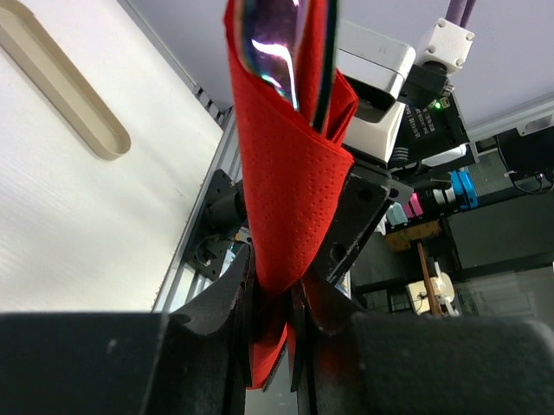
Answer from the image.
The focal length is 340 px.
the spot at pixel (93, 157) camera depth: 40 centimeters
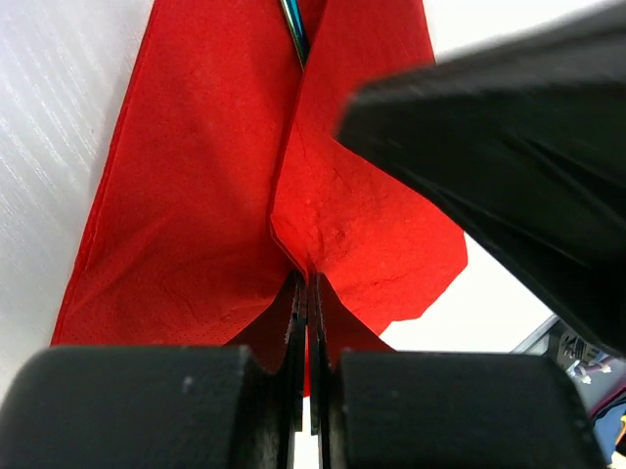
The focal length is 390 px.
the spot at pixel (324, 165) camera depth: 14 centimeters
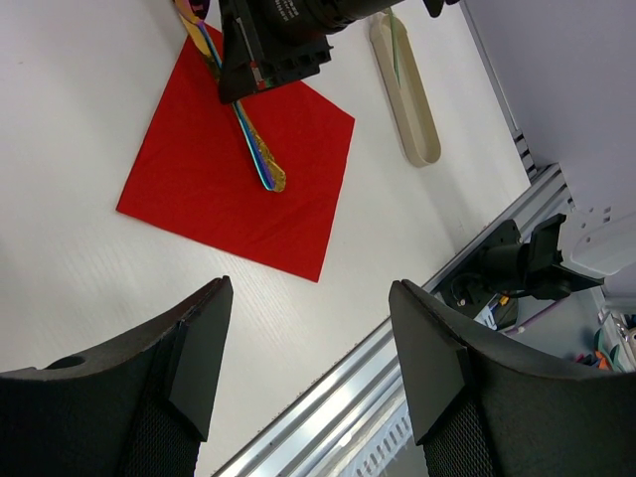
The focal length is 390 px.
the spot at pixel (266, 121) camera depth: 39 centimeters
